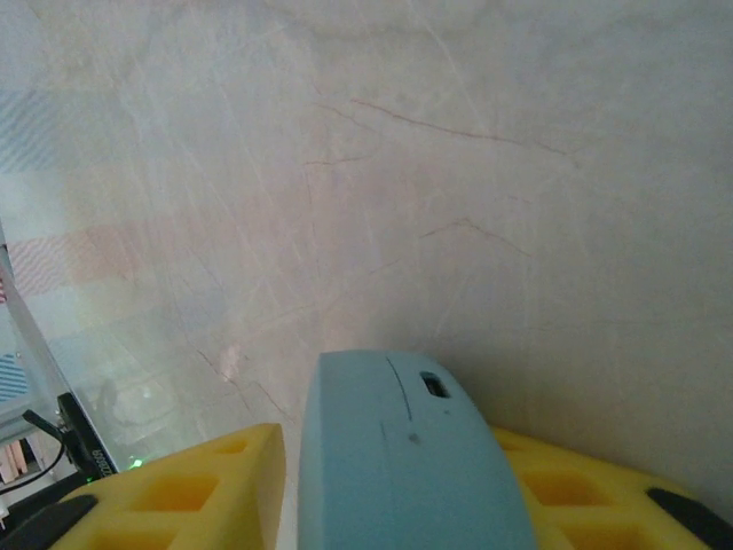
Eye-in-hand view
### Let me know the depth of pixel x=285, y=52. Use centimetres.
Roughly 9.5 centimetres from the viewpoint.

### Let me know the depth of pixel x=550, y=53. Use centimetres.
Roughly 6.0 centimetres from the viewpoint.

### Let me know the depth of pixel x=376, y=347. Use centimetres.
Roughly 10.1 centimetres from the viewpoint.

### Let me know the depth of pixel x=71, y=384. Use centimetres.
Roughly 39.0 centimetres from the viewpoint.

### Let me know the depth of pixel x=211, y=138. Use centimetres.
Roughly 12.4 centimetres from the viewpoint.

### Let me know the depth of pixel x=85, y=362. Use centimetres.
Roughly 32.3 centimetres from the viewpoint.

